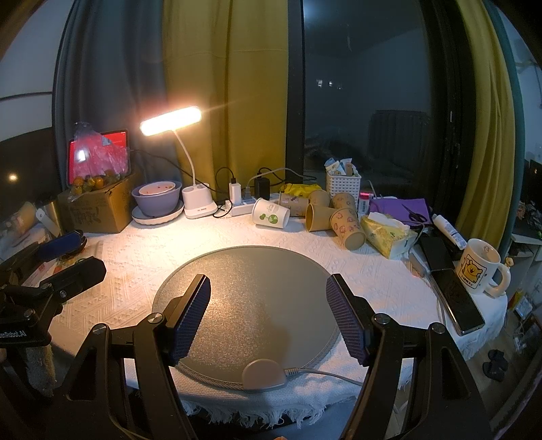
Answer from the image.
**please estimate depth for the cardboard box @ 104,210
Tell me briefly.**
Looks like 45.0 centimetres.

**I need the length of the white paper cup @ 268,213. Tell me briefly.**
Best guess, 9.3 centimetres.

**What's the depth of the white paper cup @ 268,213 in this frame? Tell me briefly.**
52.3 centimetres.

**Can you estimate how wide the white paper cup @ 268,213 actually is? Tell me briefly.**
Something like 6.1 centimetres.

